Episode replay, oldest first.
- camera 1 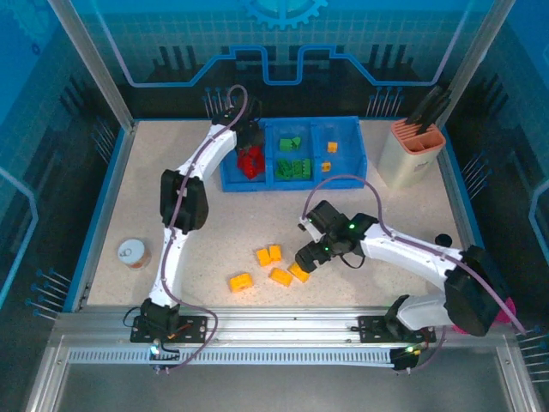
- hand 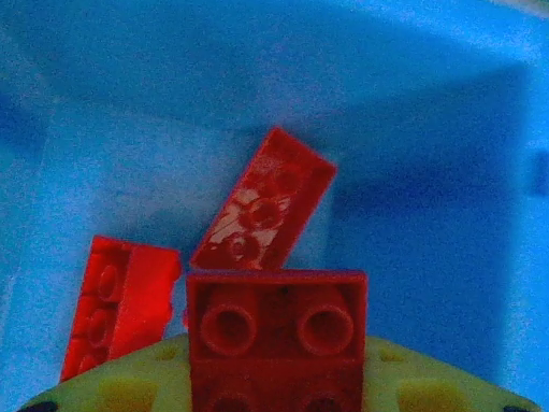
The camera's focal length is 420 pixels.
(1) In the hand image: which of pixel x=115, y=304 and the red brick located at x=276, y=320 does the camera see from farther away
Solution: pixel x=115, y=304
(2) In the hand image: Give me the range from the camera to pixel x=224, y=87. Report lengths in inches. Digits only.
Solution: 5.2
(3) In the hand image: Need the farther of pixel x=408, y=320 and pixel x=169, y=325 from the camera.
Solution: pixel x=169, y=325
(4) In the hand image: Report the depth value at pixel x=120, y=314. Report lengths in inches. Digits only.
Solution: 5.4
